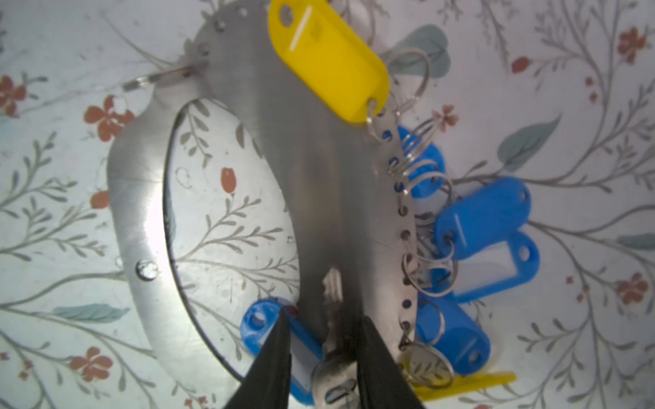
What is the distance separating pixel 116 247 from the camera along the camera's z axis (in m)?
0.093

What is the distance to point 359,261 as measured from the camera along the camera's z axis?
95 mm

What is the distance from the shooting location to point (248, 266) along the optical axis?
0.097 m

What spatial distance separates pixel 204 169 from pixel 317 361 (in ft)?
0.288

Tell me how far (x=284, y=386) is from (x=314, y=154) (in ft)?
0.263

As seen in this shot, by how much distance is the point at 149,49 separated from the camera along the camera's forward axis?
0.282 feet

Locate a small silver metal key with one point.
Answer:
(333,353)

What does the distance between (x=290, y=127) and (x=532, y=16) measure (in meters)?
0.109

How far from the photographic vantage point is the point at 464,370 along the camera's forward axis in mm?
107

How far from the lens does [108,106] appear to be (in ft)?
0.286

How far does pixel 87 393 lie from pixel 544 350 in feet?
0.690

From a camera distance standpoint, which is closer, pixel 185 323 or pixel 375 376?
pixel 375 376

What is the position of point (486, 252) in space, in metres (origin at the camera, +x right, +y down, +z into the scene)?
(0.073, 0.023, 0.104)

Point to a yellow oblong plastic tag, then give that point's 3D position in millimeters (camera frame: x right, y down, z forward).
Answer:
[328, 60], at (1, -45, 79)

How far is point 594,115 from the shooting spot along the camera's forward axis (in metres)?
0.101

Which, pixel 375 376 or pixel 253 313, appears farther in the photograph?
pixel 253 313

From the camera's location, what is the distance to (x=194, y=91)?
0.089 m

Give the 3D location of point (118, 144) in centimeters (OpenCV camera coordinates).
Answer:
(-8.0, -2.0, 8.9)
